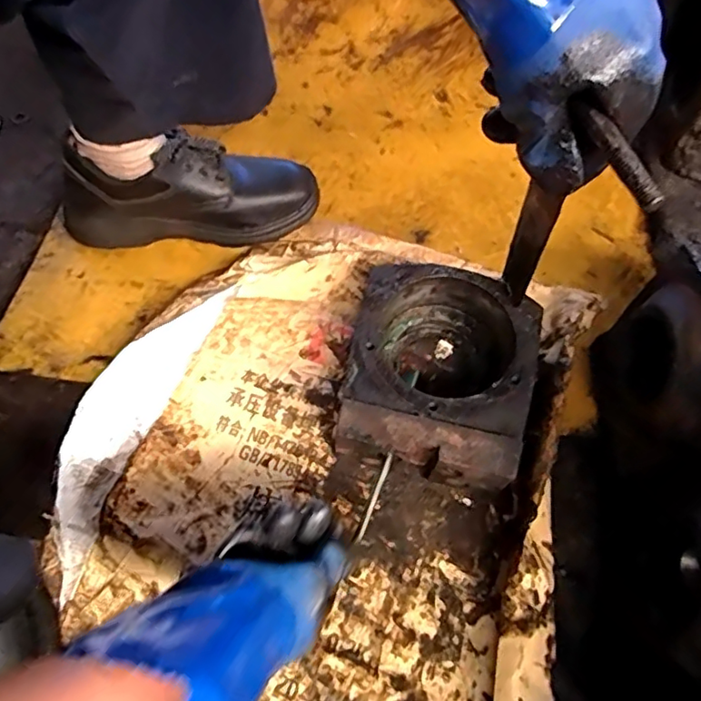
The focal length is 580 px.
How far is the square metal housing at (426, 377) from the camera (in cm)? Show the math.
Endpoints: (470, 271), (427, 473)
Physical size ~ 18.8 cm
Size in pixels = sqrt((470 - 427)**2 + (473 - 271)**2) = 207 px
Distance from the camera = focal length * physical size / size in pixels = 580 * 18.8 / 207 = 52.7 cm
